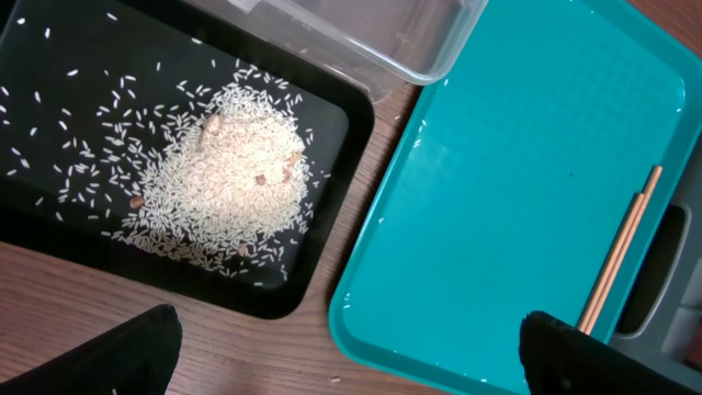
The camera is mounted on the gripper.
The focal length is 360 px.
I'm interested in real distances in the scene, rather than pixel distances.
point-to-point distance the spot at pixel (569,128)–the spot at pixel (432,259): 195 millimetres
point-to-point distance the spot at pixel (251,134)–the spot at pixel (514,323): 315 millimetres
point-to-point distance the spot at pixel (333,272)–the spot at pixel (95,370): 255 millimetres
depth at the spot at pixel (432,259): 336 millimetres
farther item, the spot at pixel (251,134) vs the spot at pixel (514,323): the spot at pixel (514,323)
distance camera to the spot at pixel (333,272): 316 millimetres
